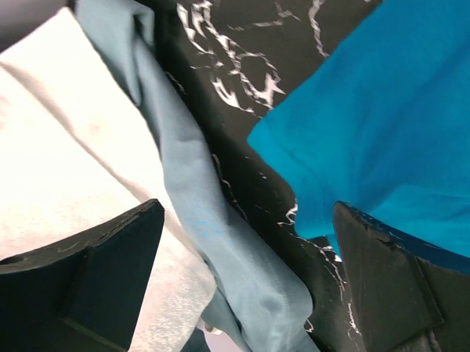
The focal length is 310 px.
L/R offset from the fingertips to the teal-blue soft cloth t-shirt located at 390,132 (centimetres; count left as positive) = -6.5
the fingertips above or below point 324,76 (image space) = below
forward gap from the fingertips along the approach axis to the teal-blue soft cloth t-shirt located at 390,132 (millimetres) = 21
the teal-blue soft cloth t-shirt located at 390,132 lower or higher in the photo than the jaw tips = higher
